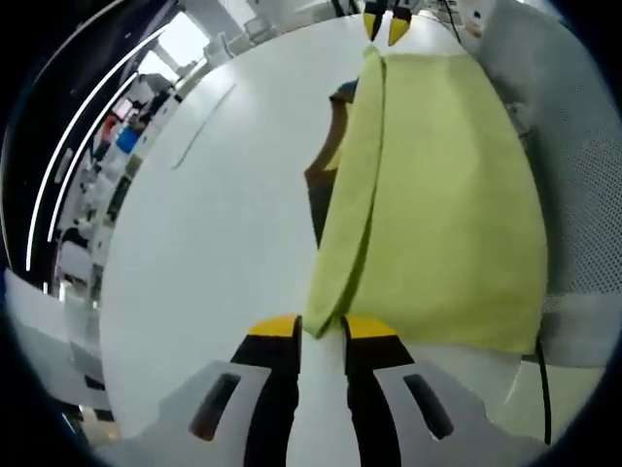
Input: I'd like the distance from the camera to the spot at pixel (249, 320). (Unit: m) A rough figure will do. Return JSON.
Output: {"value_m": 0.17}
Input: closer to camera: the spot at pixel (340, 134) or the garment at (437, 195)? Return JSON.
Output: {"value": "garment at (437, 195)"}
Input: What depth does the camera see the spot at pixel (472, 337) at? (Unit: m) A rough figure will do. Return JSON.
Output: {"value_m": 0.09}
